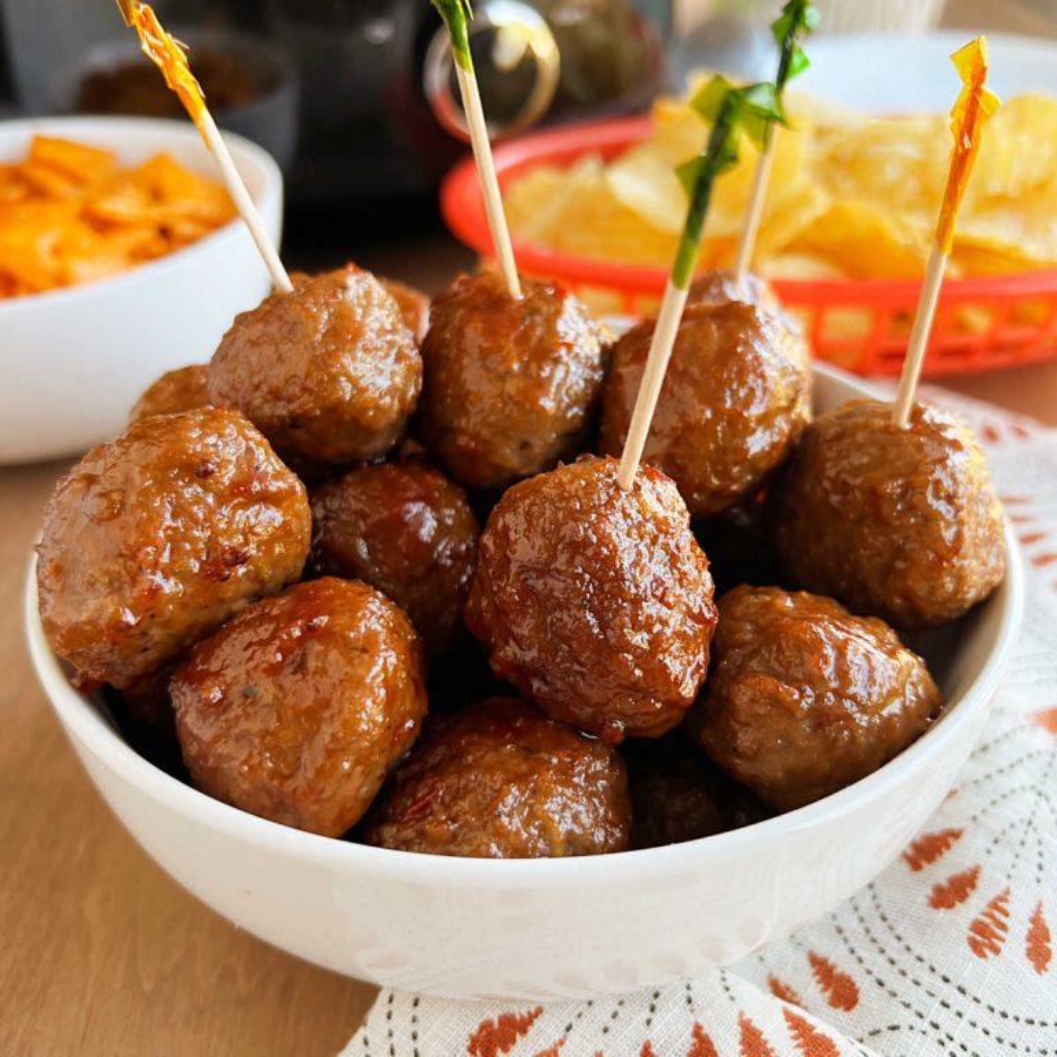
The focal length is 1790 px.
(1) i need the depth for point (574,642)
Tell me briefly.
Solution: Around 0.222 metres.
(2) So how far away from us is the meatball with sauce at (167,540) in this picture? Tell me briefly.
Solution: It's about 0.222 metres away.
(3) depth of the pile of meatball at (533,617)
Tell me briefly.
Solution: The pile of meatball at (533,617) sits about 0.224 metres away.
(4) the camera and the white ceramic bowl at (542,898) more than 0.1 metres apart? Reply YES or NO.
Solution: YES.
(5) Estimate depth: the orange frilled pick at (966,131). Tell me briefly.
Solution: Roughly 0.223 metres.
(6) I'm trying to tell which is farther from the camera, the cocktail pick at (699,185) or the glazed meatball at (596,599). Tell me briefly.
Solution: That would be the glazed meatball.
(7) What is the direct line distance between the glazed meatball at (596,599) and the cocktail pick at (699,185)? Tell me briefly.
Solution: Approximately 0.059 metres.
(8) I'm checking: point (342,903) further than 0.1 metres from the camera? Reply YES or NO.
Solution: YES.
